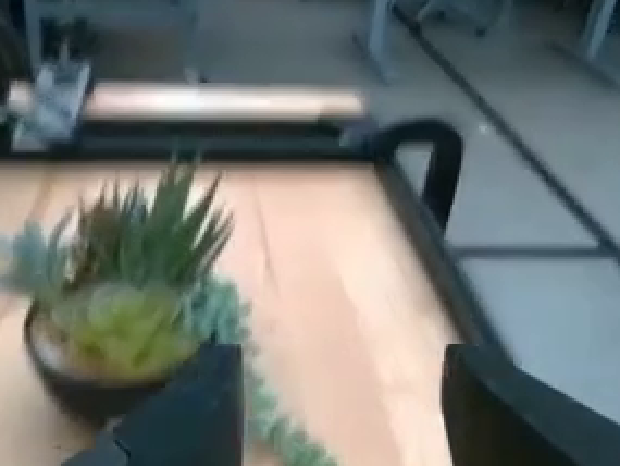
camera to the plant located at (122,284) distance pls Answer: 36.1 centimeters.
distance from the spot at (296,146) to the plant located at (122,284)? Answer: 33.5 centimeters.
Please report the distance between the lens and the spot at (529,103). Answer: 323.4 centimeters.
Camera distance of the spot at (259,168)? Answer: 65.4 centimeters.
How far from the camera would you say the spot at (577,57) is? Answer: 375.1 centimeters.
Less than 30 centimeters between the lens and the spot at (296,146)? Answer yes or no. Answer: No.
